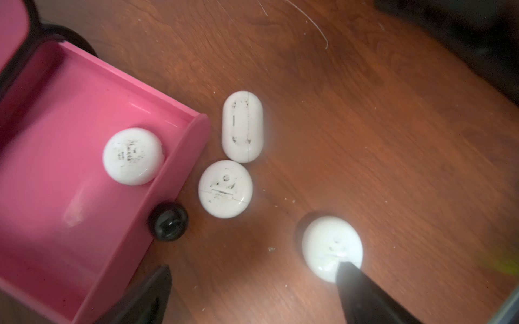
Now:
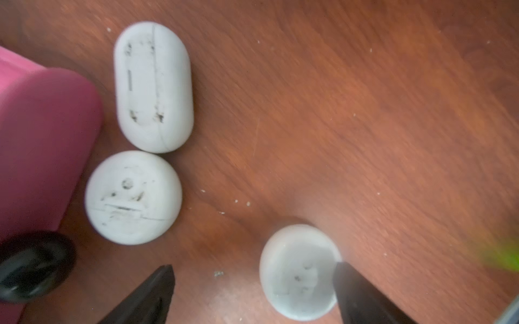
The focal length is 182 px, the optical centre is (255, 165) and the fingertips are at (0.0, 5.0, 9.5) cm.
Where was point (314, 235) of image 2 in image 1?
[342, 223]
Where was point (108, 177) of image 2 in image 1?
[215, 173]
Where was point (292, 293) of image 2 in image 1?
[326, 258]
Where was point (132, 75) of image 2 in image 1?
[235, 118]
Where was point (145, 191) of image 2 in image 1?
[236, 183]
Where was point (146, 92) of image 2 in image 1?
[242, 127]
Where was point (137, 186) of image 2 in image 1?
[232, 179]
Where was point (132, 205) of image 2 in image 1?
[228, 191]
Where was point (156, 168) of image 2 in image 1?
[242, 171]
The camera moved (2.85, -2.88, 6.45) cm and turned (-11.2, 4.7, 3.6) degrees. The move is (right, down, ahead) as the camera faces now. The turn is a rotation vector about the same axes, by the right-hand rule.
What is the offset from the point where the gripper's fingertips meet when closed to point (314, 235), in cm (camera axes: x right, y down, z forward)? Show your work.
In image 1: (342, 223)
Lens distortion: small
Corrected for the turn = (342, 223) rotated by (11.2, -4.7, -3.6) degrees = (324, 180)
Disparity in y = 180 - 235 = -55 px
Pixels from centre = 180 - 165 = 15 px
Depth = (focal length * move down - pixels from centre * move ahead) / disparity = (182 * (-2.88) - 15 * 6.45) / (-55) = (-524.16 - 96.75) / (-55) = -620.91 / (-55) = 11.3 cm
Right of the camera ≈ 3.7 cm
Down from the camera ≈ 4.1 cm
Offset = (right, down, depth) - fingertips = (3.7, 4.1, 11.3) - (0.0, 5.0, 9.5) = (3.7, -0.9, 1.8) cm
Between the fingers? no
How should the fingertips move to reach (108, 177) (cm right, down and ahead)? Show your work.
In image 1: (215, 173)
Lens distortion: small
Corrected for the turn = (215, 173) rotated by (11.2, -4.7, -3.6) degrees = (198, 140)
Disparity in x = 198 - 108 = 90 px
Pixels from centre = 198 - 255 = -57 px
Depth = (focal length * move right - pixels from centre * move ahead) / disparity = (182 * 2.85 - (-57) * 6.45) / 90 = (518.7 - (-367.65)) / 90 = 886.35 / 90 = 9.8 cm
Right of the camera = (x - centre x) * depth / focal length = (108 - 255) * 9.8 / 182 = -7.9 cm
Down from the camera = (y - centre y) * depth / focal length = (177 - 165) * 9.8 / 182 = 0.6 cm
Offset = (right, down, depth) - fingertips = (-7.9, 0.6, 9.8) - (0.0, 5.0, 9.5) = (-7.9, -4.4, 0.3) cm
Between the fingers? no
